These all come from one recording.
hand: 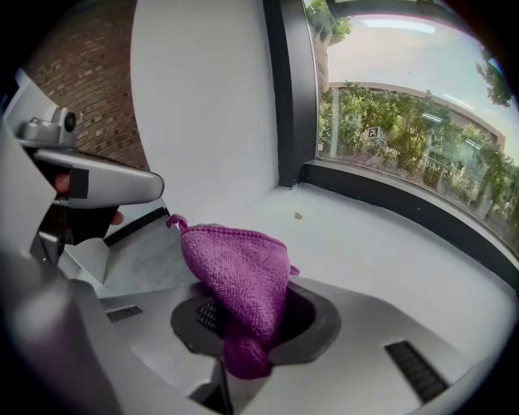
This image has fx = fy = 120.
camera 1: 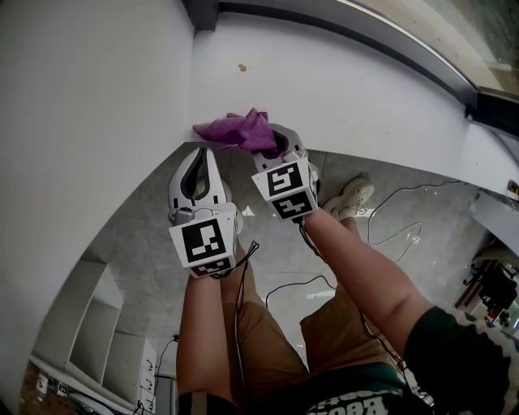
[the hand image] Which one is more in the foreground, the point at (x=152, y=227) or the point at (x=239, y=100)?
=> The point at (x=239, y=100), by the look of it.
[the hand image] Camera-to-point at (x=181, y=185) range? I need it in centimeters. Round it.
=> That's 16 centimeters.
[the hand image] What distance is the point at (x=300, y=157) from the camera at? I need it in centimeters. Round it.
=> I'd estimate 27 centimeters.
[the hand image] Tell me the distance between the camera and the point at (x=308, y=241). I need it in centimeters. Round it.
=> 16 centimeters, roughly.
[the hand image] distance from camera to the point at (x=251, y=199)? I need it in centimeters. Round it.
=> Roughly 27 centimeters from the viewpoint.
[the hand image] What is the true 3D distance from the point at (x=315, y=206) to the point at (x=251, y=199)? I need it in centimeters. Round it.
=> Around 13 centimeters.
